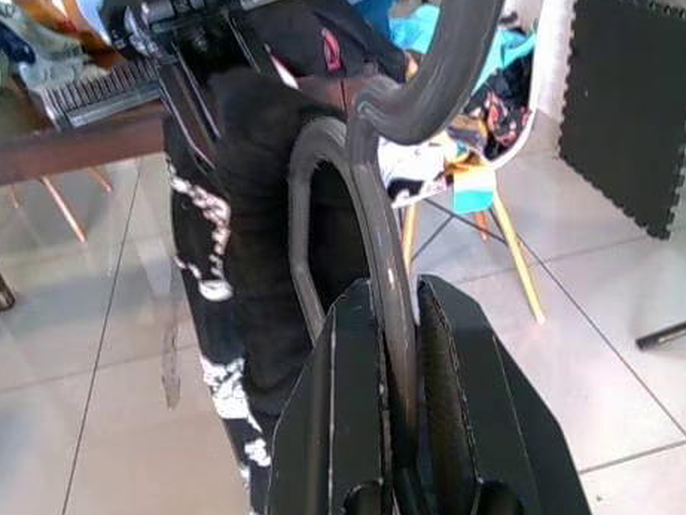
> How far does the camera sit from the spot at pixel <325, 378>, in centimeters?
roughly 7.9 centimeters
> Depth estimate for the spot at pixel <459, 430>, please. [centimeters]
roughly 7.3 centimeters
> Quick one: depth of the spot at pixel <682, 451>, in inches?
roughly 38.3 inches
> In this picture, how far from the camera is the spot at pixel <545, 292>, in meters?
roughly 1.274 meters
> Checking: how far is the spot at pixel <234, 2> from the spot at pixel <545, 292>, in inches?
roughly 46.4 inches
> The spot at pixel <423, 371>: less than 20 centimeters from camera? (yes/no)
yes
